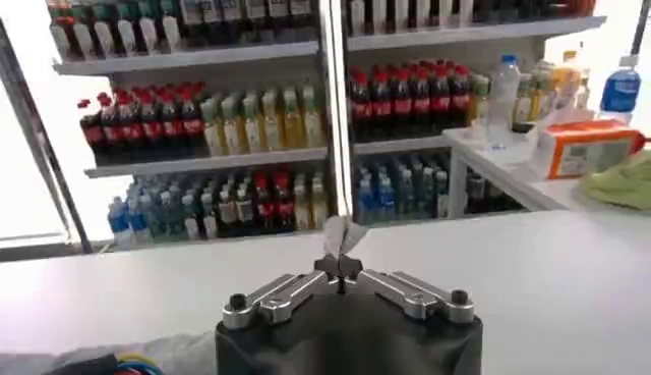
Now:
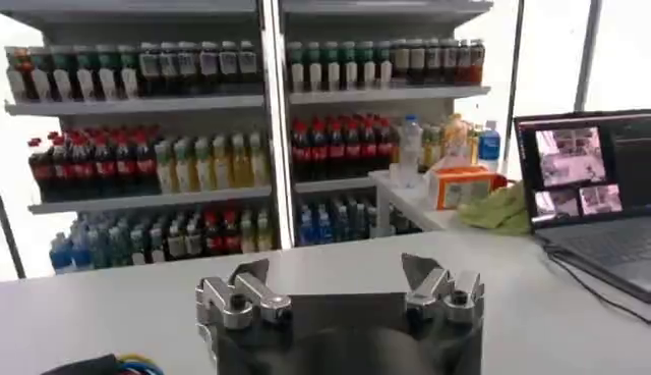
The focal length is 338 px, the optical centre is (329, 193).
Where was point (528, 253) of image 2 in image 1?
out of view
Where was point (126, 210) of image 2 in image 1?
[177, 173]
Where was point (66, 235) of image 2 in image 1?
[123, 199]
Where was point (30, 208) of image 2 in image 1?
[86, 172]
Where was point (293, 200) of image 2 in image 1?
[351, 162]
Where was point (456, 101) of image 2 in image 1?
[548, 41]
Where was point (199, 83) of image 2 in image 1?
[247, 29]
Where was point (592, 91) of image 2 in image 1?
out of view
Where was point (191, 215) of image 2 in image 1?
[242, 179]
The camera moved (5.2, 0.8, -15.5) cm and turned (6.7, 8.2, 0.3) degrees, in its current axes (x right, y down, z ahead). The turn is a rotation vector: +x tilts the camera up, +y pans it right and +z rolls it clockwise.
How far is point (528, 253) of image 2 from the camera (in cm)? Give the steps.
Match in image 1: out of view, so can't triangulate
Estimated depth ~ 62.4 cm
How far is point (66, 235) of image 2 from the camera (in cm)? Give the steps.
Match in image 1: (123, 199)
Lens distortion: small
Corrected for the turn = (123, 199) rotated by (-6.7, -8.2, -0.3) degrees = (47, 243)
Shift in x = 47 - 66 = -19 px
Pixels from centre = 47 - 329 = -282 px
Depth = (focal length * move right - pixels from centre * move ahead) / shift = (338 * 5.2 - (-282) * (-15.5)) / (-19) = (1757.6 - 4371) / (-19) = -2613.4 / (-19) = 137.5 cm
